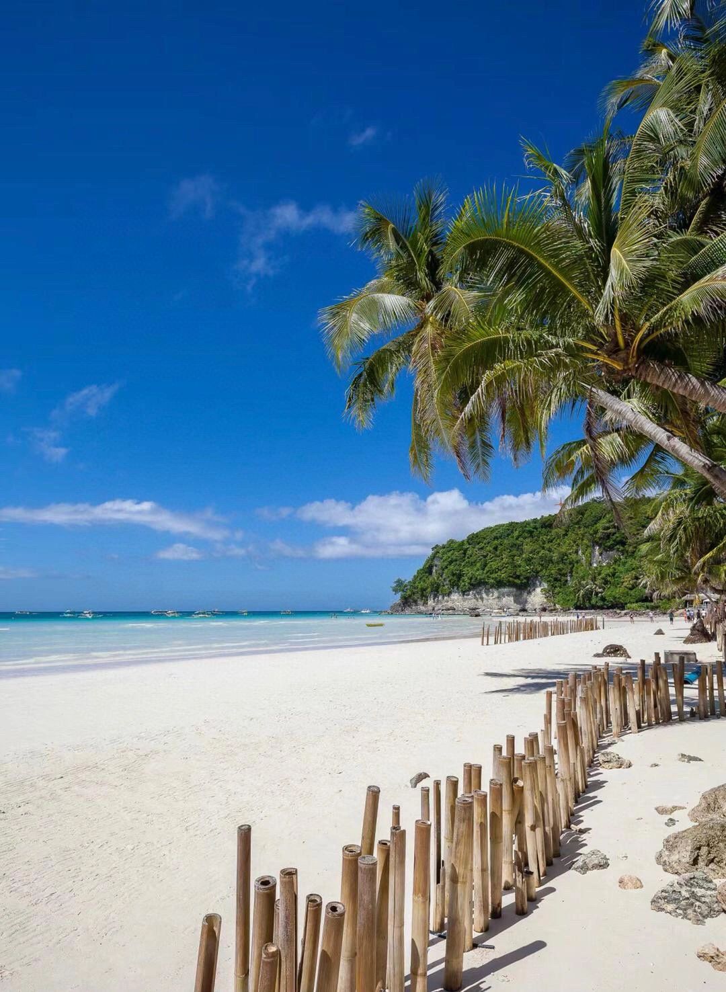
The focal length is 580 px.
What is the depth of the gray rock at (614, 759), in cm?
544.5
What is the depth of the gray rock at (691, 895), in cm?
302.0
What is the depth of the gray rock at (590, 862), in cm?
357.6
